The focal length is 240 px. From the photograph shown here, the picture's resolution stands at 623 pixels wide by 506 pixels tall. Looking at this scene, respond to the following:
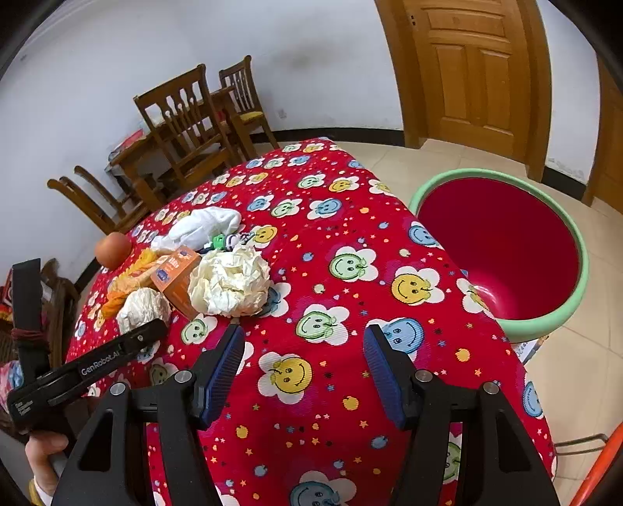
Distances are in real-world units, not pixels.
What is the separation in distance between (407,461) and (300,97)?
2104 millimetres

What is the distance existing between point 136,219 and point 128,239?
969 millimetres

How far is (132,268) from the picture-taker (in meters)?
0.233

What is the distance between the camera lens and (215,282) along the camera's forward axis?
0.524 feet

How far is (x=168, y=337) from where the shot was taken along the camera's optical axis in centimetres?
19.8

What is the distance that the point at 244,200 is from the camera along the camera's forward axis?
1.061 ft

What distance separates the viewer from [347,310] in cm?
16.4

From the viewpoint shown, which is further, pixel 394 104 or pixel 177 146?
pixel 394 104

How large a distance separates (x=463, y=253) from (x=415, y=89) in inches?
55.31

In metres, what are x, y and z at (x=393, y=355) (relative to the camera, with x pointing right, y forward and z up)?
(0.035, 0.087, -0.035)

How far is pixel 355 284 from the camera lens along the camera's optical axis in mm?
177

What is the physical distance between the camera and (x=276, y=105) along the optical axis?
179.7 centimetres

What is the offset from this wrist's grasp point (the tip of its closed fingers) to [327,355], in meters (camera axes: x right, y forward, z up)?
(0.012, 0.018, -0.020)

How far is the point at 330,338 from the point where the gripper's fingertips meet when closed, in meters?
0.031

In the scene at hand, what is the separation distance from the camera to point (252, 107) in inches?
59.48

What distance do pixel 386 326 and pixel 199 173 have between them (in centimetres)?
127.8

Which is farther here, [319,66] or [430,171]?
[319,66]

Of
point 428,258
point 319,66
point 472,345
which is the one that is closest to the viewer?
point 472,345

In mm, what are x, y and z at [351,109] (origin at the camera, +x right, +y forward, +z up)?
(328, 1456, 1134)

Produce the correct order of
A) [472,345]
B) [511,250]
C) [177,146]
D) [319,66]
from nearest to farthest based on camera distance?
[472,345], [511,250], [177,146], [319,66]

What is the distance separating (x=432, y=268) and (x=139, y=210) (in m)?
1.408

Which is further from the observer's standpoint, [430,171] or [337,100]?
[337,100]

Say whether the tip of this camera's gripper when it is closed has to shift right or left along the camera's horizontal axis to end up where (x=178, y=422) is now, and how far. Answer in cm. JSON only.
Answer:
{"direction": "left", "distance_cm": 3.8}

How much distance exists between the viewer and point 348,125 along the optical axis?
1.586 meters

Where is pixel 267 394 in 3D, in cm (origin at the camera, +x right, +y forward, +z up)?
(-2.5, 14.0, -8.3)

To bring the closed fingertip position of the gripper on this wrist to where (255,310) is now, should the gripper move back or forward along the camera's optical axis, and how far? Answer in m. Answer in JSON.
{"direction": "forward", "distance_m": 0.044}

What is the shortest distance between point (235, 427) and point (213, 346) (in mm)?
68
